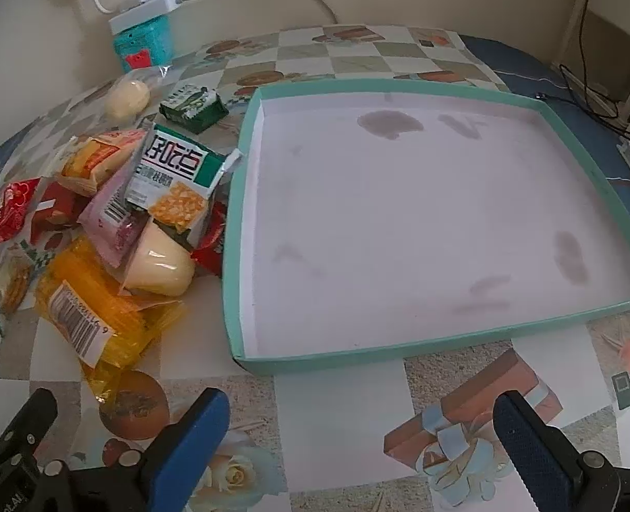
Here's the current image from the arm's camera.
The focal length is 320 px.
the teal tray at <602, 184> depth estimate ... 188 mm
pixel <426, 261> camera depth ... 179 mm
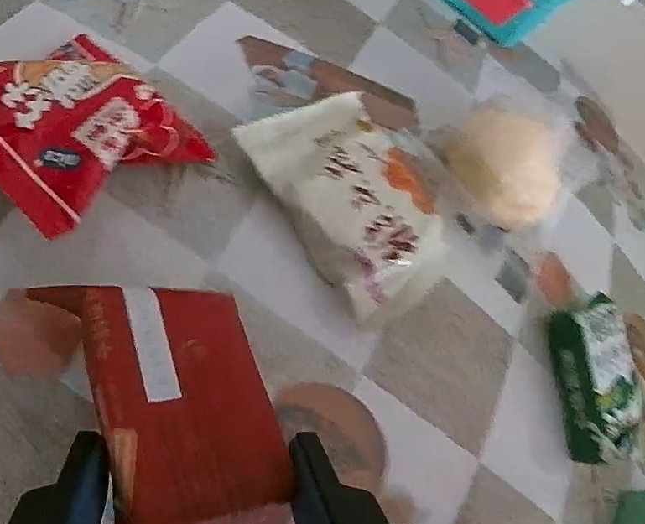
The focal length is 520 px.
pixel <123, 448> depth estimate ... 95 mm
the red snack packet at <187, 409> camera depth ... 107 mm
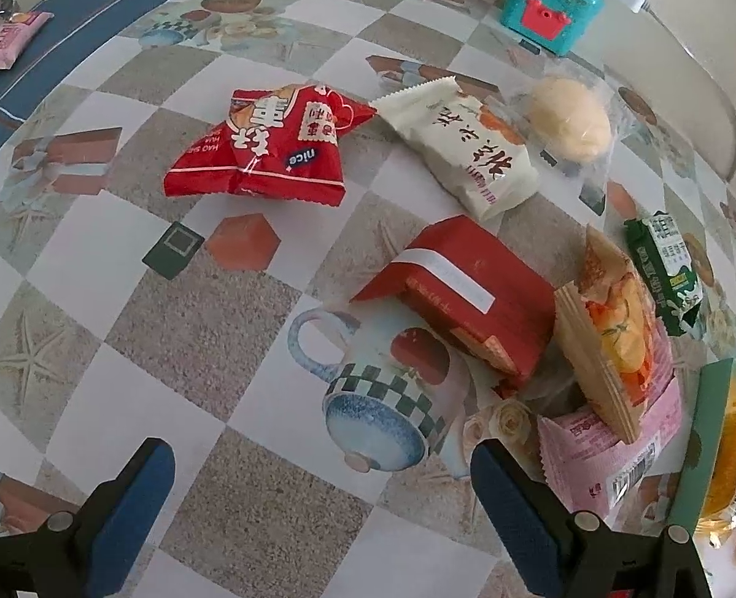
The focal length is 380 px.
pixel <256, 358> depth estimate ... 142 mm
the white packet at <469, 151> camera depth ... 173 mm
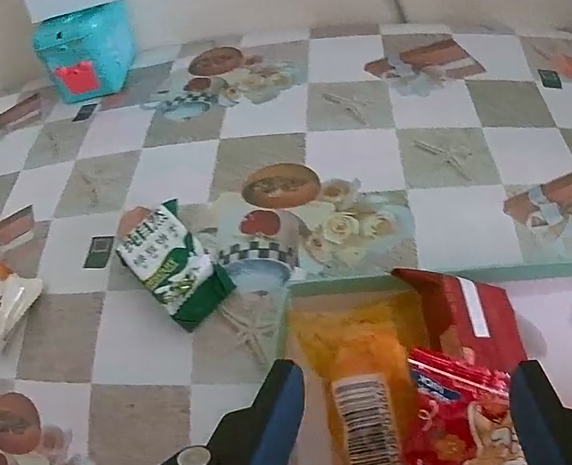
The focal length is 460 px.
the green packet at <176, 264> depth estimate ... 255 mm
pixel <177, 78> camera depth ... 405 mm
